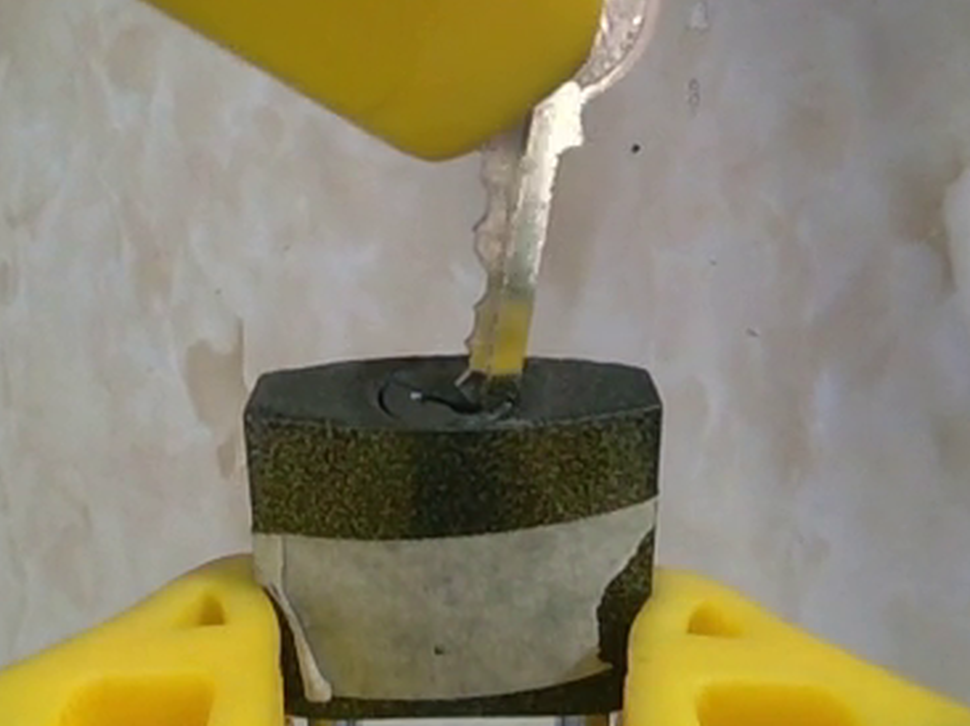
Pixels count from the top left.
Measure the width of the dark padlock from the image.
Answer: 0.031 m
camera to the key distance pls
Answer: 0.076 m
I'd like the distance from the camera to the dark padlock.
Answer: 0.078 m
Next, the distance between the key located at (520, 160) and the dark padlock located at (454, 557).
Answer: 0.030 m
